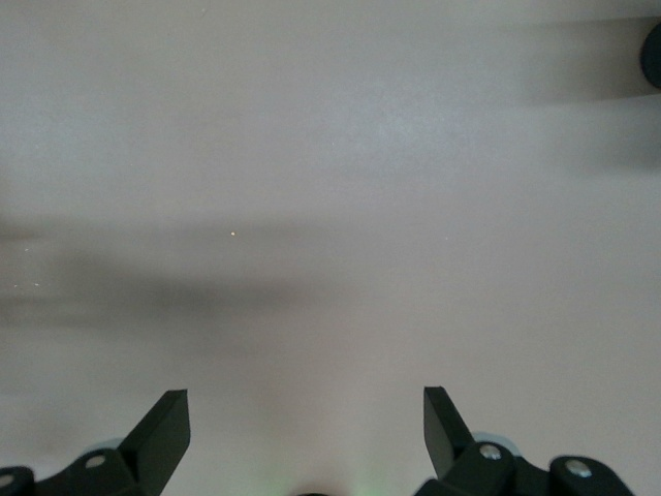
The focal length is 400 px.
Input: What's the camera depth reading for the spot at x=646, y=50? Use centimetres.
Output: 51.9 cm
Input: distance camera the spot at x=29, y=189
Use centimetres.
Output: 58.2 cm
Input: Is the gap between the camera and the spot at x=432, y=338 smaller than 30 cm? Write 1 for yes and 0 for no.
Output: 0
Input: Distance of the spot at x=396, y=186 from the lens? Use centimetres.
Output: 57.1 cm
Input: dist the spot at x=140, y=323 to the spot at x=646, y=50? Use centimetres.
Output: 81.2 cm
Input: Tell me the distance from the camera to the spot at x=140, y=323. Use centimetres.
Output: 62.5 cm
